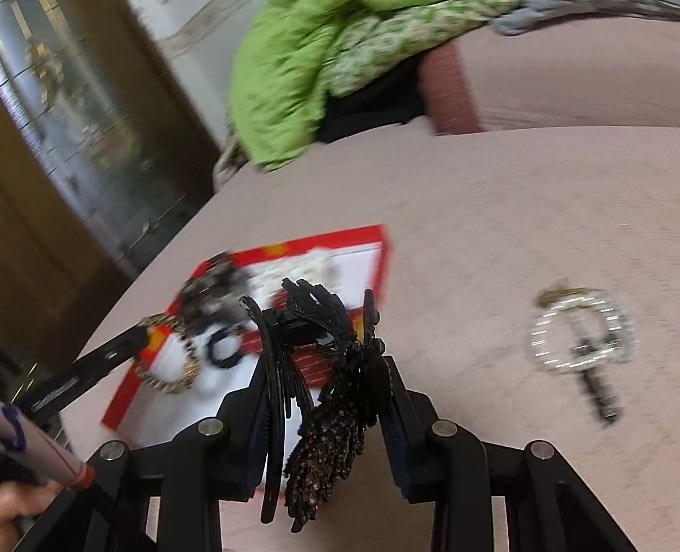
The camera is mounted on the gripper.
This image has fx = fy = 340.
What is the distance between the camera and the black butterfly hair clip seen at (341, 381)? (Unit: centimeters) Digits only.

9.7

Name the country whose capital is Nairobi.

Kenya

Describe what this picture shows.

A black gripper holds a dark, glittery hair accessory above a pale pink surface, with a red-edged white tray of accessories, a beaded loop and some bunched-up fabric nearby.

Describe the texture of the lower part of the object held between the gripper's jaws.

It looks rough and glittery, with dark, sparkling, feather-like pieces.

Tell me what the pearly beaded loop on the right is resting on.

It is resting on a pale pinkish surface.

